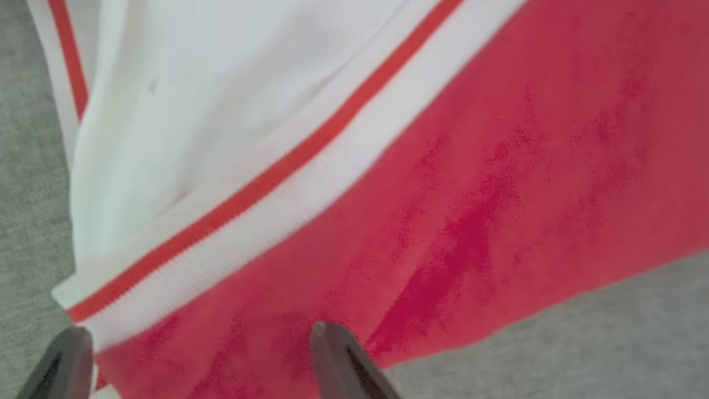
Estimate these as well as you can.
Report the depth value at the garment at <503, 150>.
roughly 14.3 centimeters

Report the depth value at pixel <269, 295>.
roughly 12.0 centimeters

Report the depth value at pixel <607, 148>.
roughly 15.0 centimeters

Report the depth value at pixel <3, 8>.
roughly 12.5 centimeters

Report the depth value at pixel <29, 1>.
roughly 11.6 centimeters

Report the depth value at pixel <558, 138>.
roughly 14.7 centimeters

